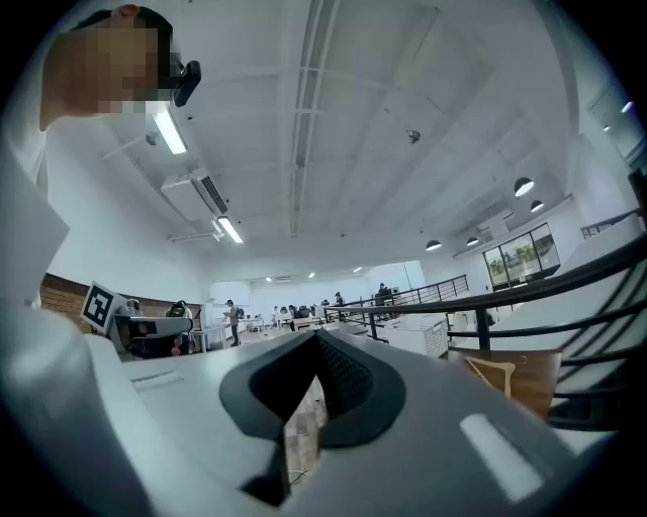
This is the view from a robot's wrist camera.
Depth-wise, the point at x=315, y=257 or the point at x=384, y=160: which comes first? Answer in a sentence.
The nearer to the camera, of the point at x=315, y=257 and the point at x=384, y=160, is the point at x=384, y=160.
Taking depth into account, what's the distance between the point at x=384, y=160 and the point at x=289, y=165? Answer in a sentence.
The vector from the point at x=384, y=160 to the point at x=289, y=165 has a length of 1.93 metres.
I'd like to know which is nearer the camera: the point at x=289, y=165 or the point at x=241, y=214. Answer in a sentence.
Looking at the point at x=289, y=165 and the point at x=241, y=214, what sits nearer the lens is the point at x=289, y=165.
When you look at this photo, can you tell me which of the two, the point at x=351, y=161 or the point at x=303, y=255, is positioned farther away from the camera that took it? Answer in a sentence.
Of the point at x=351, y=161 and the point at x=303, y=255, the one farther from the camera is the point at x=303, y=255.
